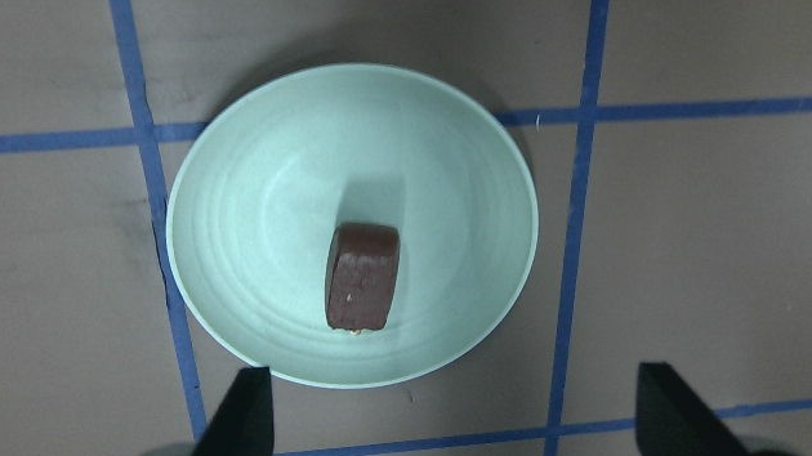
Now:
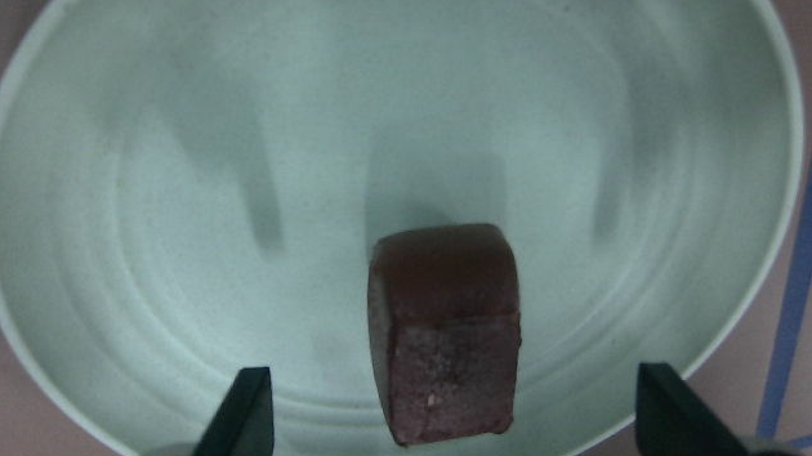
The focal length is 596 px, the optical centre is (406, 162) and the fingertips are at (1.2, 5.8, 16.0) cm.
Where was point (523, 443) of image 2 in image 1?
[399, 365]
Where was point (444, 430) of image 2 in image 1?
[352, 319]
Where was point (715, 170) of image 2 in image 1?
[507, 222]
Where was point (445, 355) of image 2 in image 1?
[359, 272]
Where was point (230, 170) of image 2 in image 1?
[278, 179]
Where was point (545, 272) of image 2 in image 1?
[423, 265]
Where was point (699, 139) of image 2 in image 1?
[500, 206]
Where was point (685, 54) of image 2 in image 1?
[493, 165]
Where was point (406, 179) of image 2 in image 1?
[359, 199]
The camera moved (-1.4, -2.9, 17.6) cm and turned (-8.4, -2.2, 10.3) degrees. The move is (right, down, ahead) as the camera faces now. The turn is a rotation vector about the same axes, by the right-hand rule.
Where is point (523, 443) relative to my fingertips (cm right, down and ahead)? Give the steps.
Same point in image 1: (399, 365)
Lens distortion: small
Without the rotation = (399, 365) rotated by (8.4, 2.2, -10.3) degrees = (449, 268)
Shift in y = 268 - 443 = -175 px
Pixels from centre = 268 - 162 = 106 px
Depth = (focal length * move down - pixels from centre * move ahead) / shift = (596 * (-2.9) - 106 * 17.6) / (-175) = (-1728.4 - 1865.6) / (-175) = -3594 / (-175) = 20.5 cm
Right of the camera = (x - centre x) * depth / focal length = (523 - 406) * 20.5 / 596 = 4.0 cm
Down from the camera = (y - centre y) * depth / focal length = (443 - 162) * 20.5 / 596 = 9.7 cm
Offset = (right, down, depth) - fingertips = (4.0, 9.7, 20.5) - (1.2, 5.8, 16.0) = (2.8, 3.9, 4.5) cm
Between the fingers? no
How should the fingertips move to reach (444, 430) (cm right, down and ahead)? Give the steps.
Same point in image 1: (352, 319)
Lens distortion: small
Without the rotation = (352, 319) rotated by (8.4, 2.2, -10.3) degrees = (396, 233)
Shift in y = 233 - 430 = -197 px
Pixels from centre = 233 - 162 = 71 px
Depth = (focal length * move down - pixels from centre * move ahead) / shift = (596 * (-2.9) - 71 * 17.6) / (-197) = (-1728.4 - 1249.6) / (-197) = -2978 / (-197) = 15.1 cm
Right of the camera = (x - centre x) * depth / focal length = (444 - 406) * 15.1 / 596 = 1.0 cm
Down from the camera = (y - centre y) * depth / focal length = (430 - 162) * 15.1 / 596 = 6.8 cm
Offset = (right, down, depth) - fingertips = (1.0, 6.8, 15.1) - (1.2, 5.8, 16.0) = (-0.2, 1.0, -0.9) cm
Between the fingers? yes
